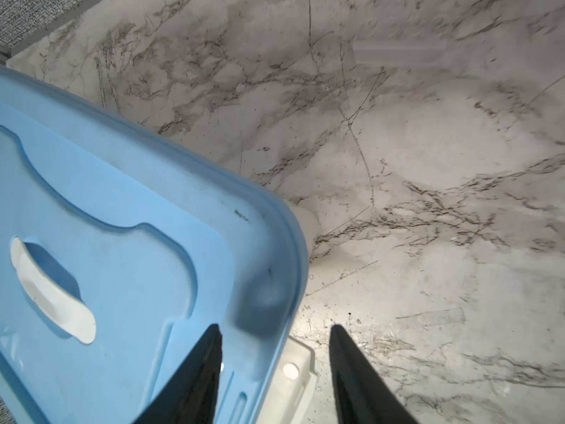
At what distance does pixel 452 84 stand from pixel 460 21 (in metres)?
0.05

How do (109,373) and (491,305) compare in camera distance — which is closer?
(109,373)

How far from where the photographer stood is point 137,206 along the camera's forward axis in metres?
0.12

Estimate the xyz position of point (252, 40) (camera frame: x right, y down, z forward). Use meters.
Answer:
(-0.038, -0.202, 0.289)

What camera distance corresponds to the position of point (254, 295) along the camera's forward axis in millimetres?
106

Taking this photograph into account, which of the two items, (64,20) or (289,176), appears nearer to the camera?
(289,176)

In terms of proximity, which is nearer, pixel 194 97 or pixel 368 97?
pixel 368 97

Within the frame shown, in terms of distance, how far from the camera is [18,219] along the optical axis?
0.17m

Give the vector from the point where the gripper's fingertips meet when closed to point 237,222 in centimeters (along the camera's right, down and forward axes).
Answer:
(-1.6, -4.3, 0.8)

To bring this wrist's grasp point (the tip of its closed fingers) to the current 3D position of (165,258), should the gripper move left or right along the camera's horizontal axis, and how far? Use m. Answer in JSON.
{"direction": "left", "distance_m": 0.056}

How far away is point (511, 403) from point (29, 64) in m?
0.91

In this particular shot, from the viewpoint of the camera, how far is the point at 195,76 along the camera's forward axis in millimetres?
325

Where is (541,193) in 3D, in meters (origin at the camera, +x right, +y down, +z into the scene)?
(0.214, -0.015, 0.203)

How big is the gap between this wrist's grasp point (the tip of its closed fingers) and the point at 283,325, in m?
0.01

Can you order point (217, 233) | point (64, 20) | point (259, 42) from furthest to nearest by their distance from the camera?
point (64, 20)
point (259, 42)
point (217, 233)

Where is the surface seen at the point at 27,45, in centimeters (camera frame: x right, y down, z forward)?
(-58.0, -35.5, 50.7)

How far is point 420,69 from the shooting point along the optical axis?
22.7 centimetres

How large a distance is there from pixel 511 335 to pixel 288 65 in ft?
1.09

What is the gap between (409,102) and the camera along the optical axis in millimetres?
232

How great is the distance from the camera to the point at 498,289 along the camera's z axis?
0.22m

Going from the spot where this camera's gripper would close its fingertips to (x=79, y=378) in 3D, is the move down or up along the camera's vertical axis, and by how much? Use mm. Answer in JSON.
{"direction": "down", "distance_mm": 55}

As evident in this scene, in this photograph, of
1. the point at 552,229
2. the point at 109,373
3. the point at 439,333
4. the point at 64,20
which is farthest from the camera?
the point at 64,20

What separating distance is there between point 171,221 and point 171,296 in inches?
1.39

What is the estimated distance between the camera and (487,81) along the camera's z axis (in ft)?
0.69

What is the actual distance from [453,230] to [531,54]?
0.15 meters

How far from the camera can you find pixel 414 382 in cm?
24.8

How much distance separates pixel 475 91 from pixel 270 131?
20.2 cm
